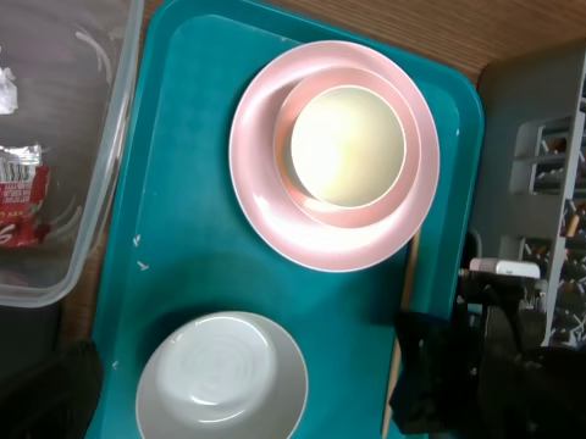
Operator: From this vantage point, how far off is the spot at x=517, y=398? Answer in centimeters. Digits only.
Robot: 8.0
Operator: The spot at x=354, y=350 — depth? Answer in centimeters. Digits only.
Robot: 36.0
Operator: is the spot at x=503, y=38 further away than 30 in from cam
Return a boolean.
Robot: False
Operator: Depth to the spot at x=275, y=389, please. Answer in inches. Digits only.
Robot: 12.5
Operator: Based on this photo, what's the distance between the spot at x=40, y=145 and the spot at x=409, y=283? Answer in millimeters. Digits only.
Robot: 321
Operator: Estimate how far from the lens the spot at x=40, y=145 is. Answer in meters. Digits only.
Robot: 0.271
